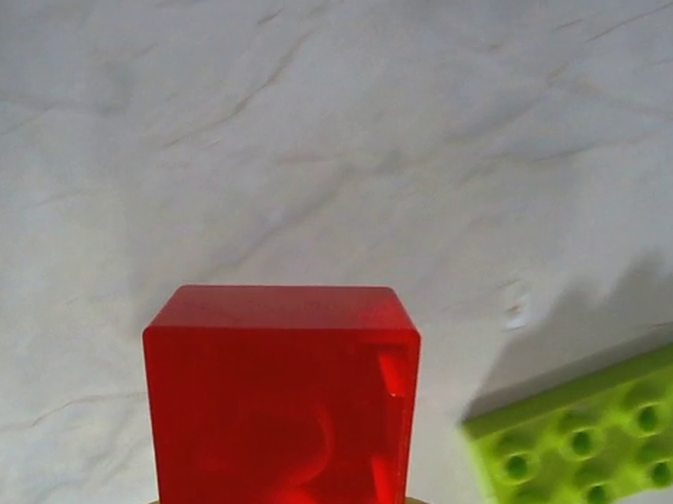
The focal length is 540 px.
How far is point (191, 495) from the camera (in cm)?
6.9
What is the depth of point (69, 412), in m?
0.138
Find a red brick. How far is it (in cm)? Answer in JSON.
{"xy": [282, 446], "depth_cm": 6.7}
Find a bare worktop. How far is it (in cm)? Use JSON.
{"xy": [188, 156], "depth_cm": 12.2}
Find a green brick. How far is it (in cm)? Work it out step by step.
Pixel: (600, 453)
Endpoints: (588, 374), (632, 495)
Size in the image = √((632 - 588)² + (495 - 374)²) = 129 px
Actual size ≈ 3.1 cm
Distance = focal length × actual size / size in the image = 540 × 3.1 / 129 = 13.0 cm
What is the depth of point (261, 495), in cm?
6.9
